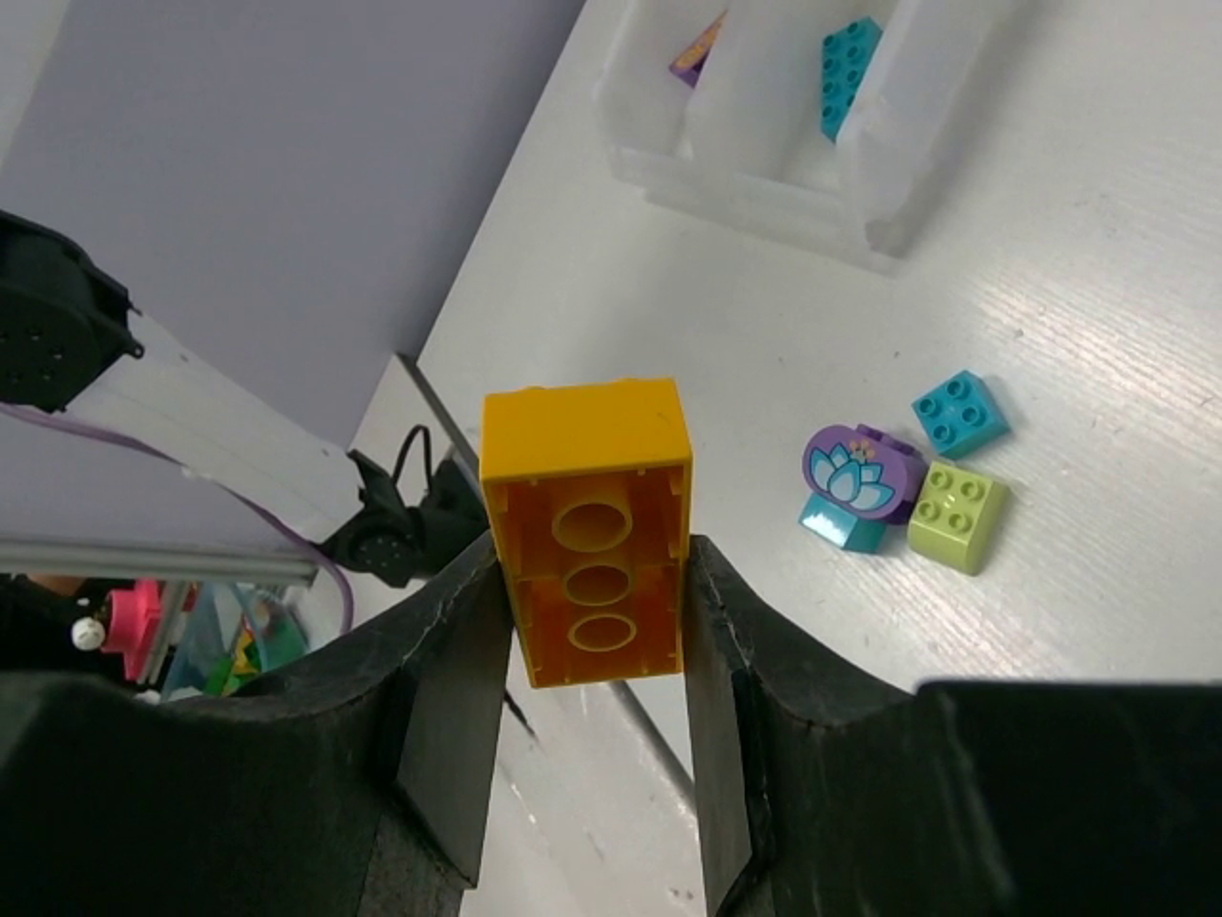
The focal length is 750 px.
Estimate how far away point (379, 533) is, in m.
0.57
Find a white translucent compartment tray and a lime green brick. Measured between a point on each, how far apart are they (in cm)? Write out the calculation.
White translucent compartment tray: at (732, 151), depth ≈ 46.1 cm
Lime green brick: at (961, 505), depth ≈ 35.2 cm
Gap in the image plane ≈ 23.0 cm
Depth gap = 46.1 - 35.2 = 10.9 cm
Total distance = √(gap in the image plane² + depth gap²) = √(23.0² + 10.9²) = 25.5 cm
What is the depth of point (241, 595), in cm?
96.3
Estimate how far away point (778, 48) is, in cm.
44.6
